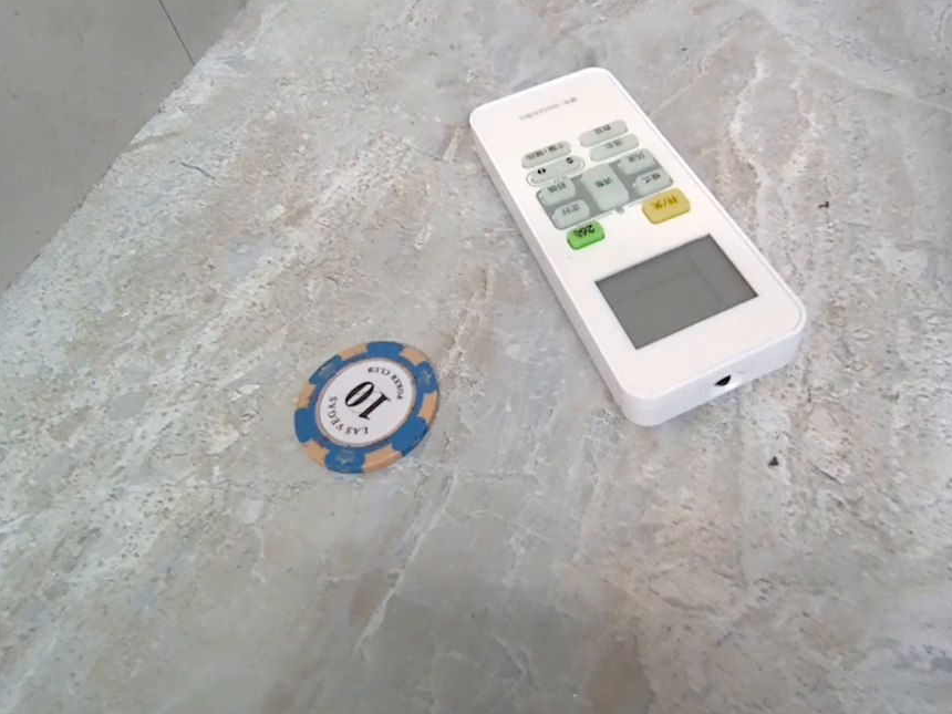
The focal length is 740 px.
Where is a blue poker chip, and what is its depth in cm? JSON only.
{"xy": [365, 406], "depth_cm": 21.3}
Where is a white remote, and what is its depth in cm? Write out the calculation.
Position in the image: (637, 246)
Endpoints: (550, 282), (711, 193)
Size in pixels = √((711 − 550)² + (282 − 193)²) = 184 px
Physical size ≈ 5.6 cm
Depth = focal length × physical size / size in pixels = 740 × 5.6 / 184 = 22.5 cm
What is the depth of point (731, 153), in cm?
26.5
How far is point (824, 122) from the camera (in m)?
0.269
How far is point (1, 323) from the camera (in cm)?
24.8
